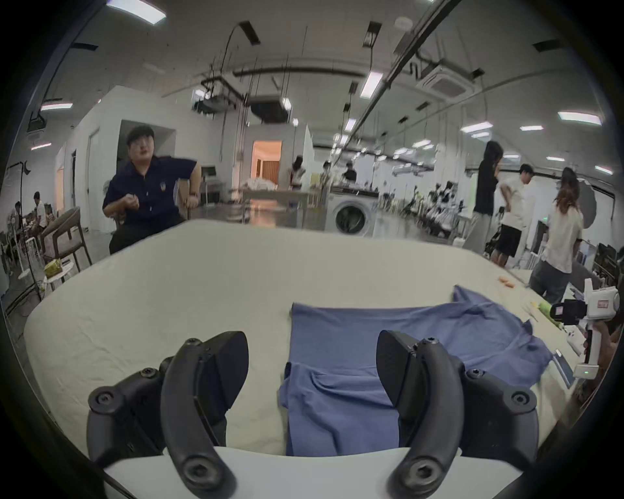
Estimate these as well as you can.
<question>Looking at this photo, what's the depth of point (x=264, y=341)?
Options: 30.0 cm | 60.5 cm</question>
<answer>30.0 cm</answer>
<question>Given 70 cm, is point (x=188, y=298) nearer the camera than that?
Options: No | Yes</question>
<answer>Yes</answer>
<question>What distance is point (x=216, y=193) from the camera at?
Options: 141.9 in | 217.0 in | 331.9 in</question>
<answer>217.0 in</answer>
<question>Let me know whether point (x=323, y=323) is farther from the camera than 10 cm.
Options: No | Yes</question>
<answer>Yes</answer>
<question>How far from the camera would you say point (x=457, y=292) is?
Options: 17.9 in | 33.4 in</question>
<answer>17.9 in</answer>
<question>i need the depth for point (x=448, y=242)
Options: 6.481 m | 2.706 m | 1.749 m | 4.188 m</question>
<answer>4.188 m</answer>
